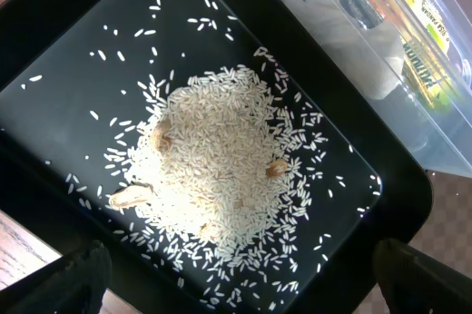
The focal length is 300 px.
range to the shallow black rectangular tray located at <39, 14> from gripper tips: 163 mm
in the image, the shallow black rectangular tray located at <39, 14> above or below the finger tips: above
